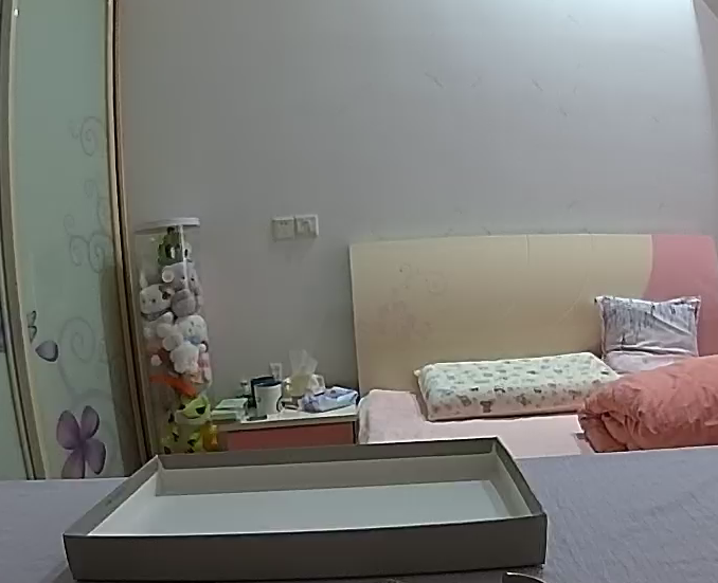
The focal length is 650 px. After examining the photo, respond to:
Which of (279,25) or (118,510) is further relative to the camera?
(279,25)

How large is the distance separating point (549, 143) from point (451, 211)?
1.578 ft

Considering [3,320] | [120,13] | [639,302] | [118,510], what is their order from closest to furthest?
[118,510]
[3,320]
[639,302]
[120,13]

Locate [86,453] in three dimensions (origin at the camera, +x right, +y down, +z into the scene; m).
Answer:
(-0.893, 0.495, 1.955)

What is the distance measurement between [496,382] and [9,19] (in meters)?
1.88

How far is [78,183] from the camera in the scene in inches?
83.91

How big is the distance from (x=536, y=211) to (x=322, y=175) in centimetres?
82.1

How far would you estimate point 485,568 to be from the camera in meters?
0.37

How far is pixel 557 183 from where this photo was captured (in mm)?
2453

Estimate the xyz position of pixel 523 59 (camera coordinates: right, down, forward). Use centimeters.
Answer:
(63.9, -95.1, 245.7)

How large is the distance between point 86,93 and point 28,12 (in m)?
0.50

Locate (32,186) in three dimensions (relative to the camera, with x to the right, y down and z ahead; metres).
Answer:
(-0.968, -0.355, 1.783)

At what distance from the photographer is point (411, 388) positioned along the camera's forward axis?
7.834 feet

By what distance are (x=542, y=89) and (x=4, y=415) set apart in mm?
2198

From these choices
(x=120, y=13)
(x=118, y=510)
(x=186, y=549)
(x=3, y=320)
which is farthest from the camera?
(x=120, y=13)

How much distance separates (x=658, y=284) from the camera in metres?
2.37

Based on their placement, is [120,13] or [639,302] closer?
[639,302]

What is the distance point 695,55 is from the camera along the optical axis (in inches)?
95.94

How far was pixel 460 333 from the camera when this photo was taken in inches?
94.03

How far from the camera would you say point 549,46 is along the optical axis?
245.4 cm

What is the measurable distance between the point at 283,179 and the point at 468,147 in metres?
0.71

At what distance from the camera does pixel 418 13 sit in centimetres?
246.5

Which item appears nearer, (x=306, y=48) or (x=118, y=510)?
(x=118, y=510)
